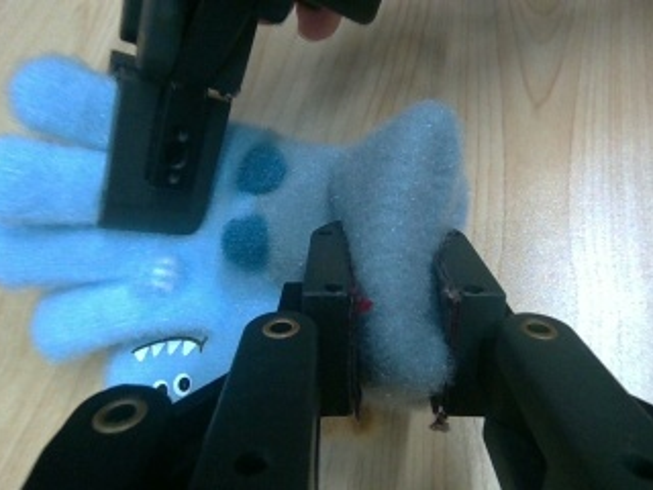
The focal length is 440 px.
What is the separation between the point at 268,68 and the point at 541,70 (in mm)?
109

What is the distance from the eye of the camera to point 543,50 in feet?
0.543

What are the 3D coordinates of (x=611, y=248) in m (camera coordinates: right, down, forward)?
(0.086, 0.001, 0.130)

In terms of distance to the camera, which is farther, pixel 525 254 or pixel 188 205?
pixel 525 254

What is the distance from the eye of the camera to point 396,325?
0.261 ft

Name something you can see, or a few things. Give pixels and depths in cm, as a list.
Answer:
- fluffy light-blue monster glove (217, 219): 10.5 cm

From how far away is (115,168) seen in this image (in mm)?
100

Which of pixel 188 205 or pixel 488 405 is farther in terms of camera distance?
pixel 188 205

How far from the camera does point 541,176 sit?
0.144 meters

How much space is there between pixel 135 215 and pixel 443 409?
82 millimetres

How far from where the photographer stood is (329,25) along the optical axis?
142 mm

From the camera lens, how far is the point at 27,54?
22.6cm

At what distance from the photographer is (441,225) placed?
0.092 meters

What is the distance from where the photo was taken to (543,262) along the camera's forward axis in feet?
0.436

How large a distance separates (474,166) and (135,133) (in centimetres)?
10.7

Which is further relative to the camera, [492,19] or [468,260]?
[492,19]

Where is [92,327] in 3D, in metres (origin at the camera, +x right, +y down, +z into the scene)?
(-0.058, 0.021, 0.112)

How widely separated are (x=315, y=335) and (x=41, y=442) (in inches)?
4.87
